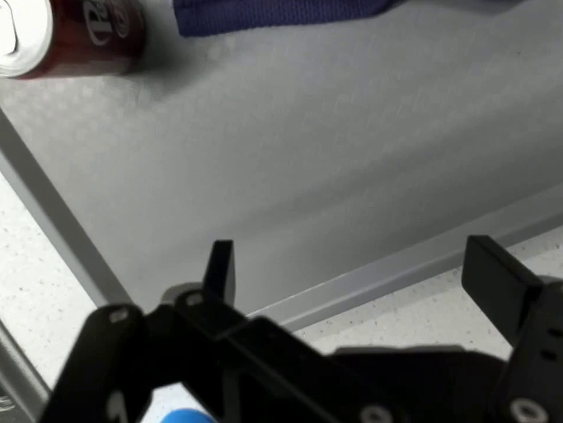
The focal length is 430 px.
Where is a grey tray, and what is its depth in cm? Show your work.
Position in the image: (344, 143)
Endpoints: (294, 27), (294, 327)
Apparent size = 327 - 27 = 300 px
Real size: about 21.5 cm
Depth = focal length * real size / apparent size = 430 * 21.5 / 300 = 30.8 cm
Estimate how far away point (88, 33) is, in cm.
21.6
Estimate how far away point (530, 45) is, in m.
0.262
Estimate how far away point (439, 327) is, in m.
0.328
